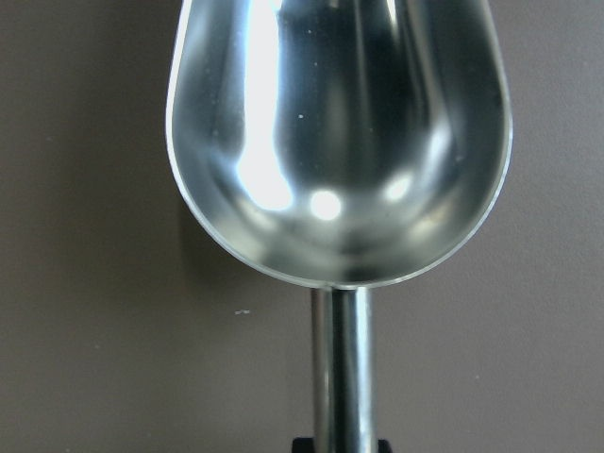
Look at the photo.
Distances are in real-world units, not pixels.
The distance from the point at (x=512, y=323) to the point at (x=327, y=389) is 10.5 centimeters.
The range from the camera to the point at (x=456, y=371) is 17.8 centimeters.
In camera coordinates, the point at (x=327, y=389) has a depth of 10.8 centimeters.
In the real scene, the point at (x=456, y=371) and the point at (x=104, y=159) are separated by 16.3 centimeters, point to point.
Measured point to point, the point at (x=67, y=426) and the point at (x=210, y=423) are 5.9 centimeters apart.
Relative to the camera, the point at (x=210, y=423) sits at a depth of 17.8 centimeters.
